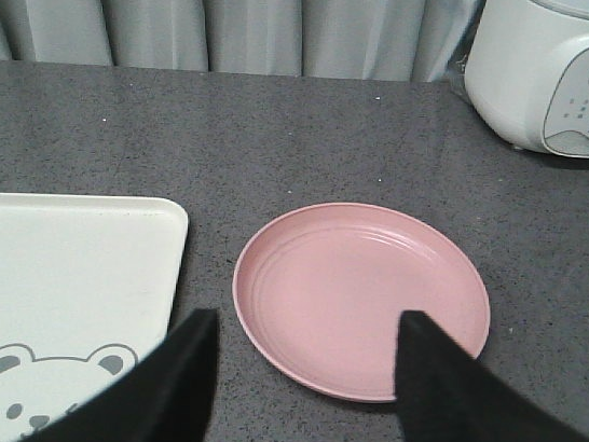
distance from the point at [573, 266] to the point at [314, 275]? [mm] Format: JSON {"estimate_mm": 240}
depth of the point at [314, 275]
[mm] Format: JSON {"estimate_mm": 446}
I want to know how far the point at [90, 67] is from the point at [455, 372]. [mm] Format: JSON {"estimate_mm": 736}
What's the camera depth reading for the point at [573, 266]? [mm] Format: JSON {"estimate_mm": 483}
